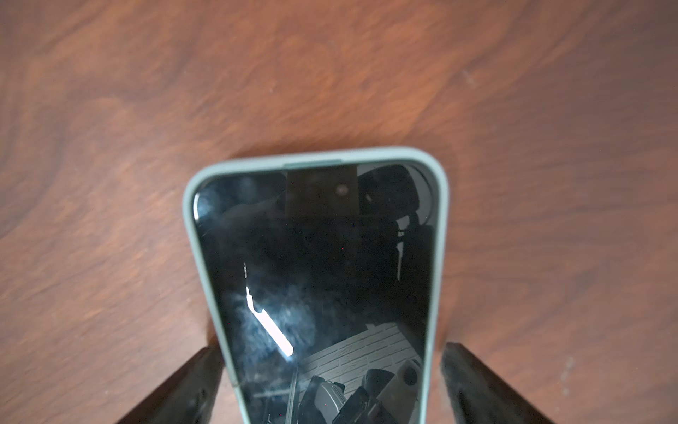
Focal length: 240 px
> how far is the phone near 316,233 off the gripper centerline, left or right in inches?
Left by 0.2 inches
> From the camera, how far is the phone near 316,233 in inches?
2.9 inches
> Need the vertical delta between the gripper's pointing axis and the phone near 316,233 in gripper coordinates. Answer in inches.
Up by 2.0 inches
